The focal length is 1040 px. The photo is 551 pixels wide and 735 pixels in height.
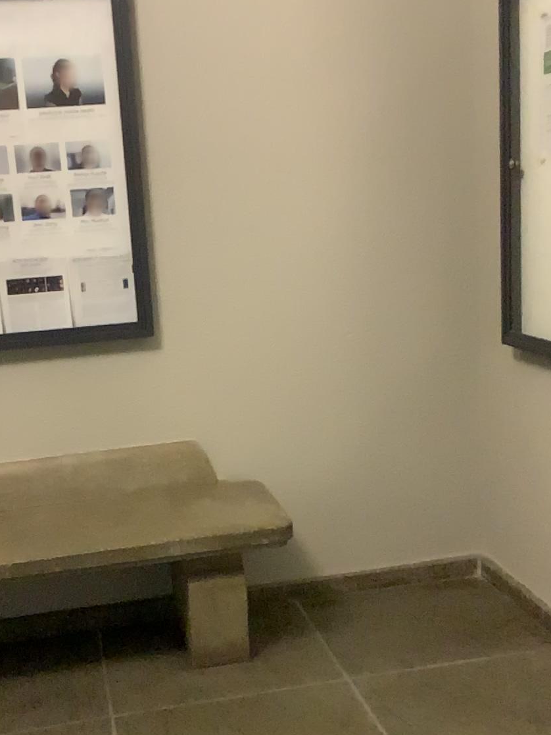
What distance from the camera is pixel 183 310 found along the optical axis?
11.2 feet

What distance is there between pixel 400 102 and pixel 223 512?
145cm

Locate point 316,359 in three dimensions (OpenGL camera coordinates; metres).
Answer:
(0.14, 0.03, -3.53)

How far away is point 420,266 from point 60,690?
5.87ft

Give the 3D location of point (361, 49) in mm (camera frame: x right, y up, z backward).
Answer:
(275, 1027, -3395)

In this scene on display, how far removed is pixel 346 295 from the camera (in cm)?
352

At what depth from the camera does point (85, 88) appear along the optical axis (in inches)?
126

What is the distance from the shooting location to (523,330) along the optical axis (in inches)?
132

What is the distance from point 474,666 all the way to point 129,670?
3.36 feet

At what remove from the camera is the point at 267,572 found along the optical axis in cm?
364

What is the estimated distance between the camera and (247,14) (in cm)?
330

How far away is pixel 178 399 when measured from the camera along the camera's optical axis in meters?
3.46

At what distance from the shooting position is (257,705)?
2.89 meters

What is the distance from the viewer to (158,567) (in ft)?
10.6

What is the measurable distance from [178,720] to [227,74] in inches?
77.1

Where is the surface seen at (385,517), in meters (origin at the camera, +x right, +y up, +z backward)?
(0.38, -0.53, -3.68)
